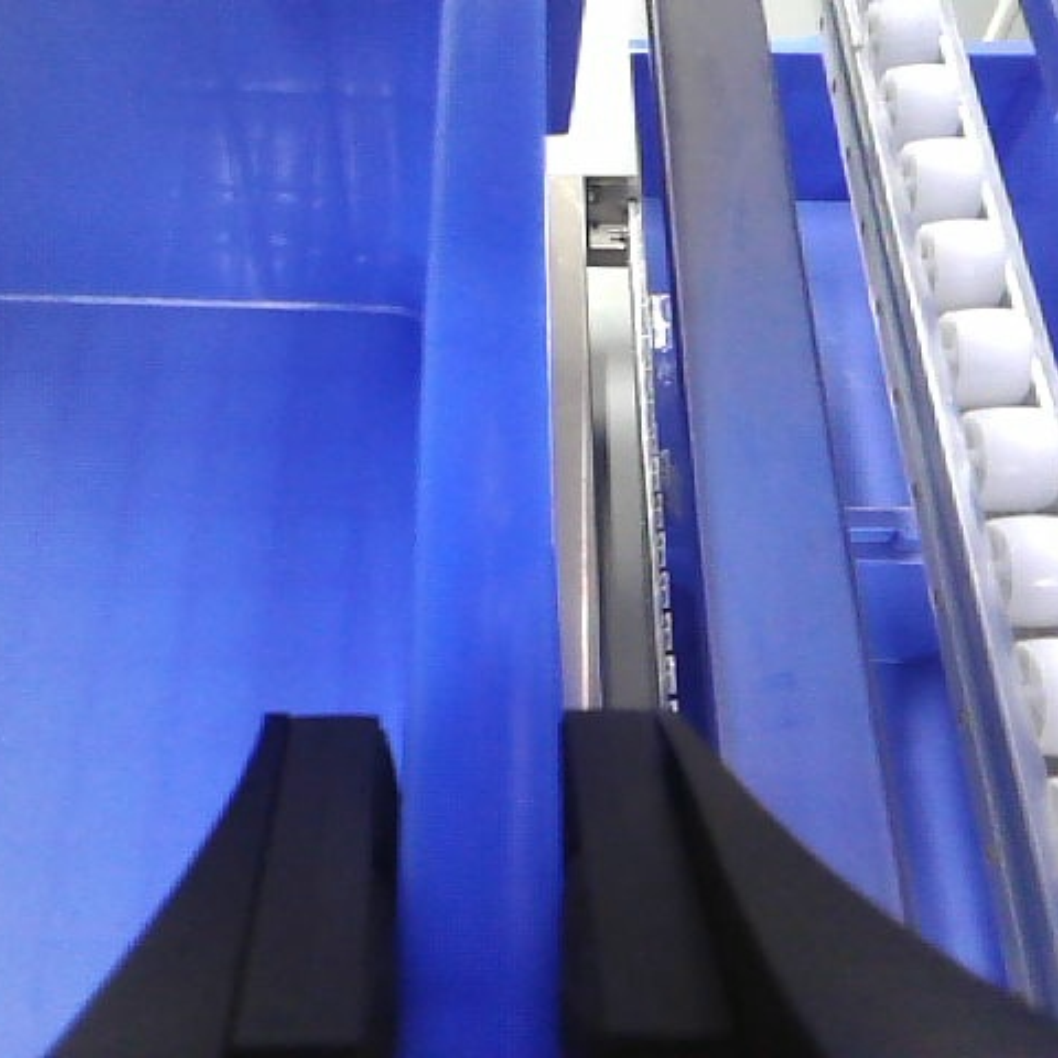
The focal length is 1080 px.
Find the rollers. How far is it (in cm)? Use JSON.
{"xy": [992, 455], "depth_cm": 30.7}
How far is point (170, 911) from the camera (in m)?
0.08
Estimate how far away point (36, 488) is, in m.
0.29
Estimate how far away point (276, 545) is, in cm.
28.6
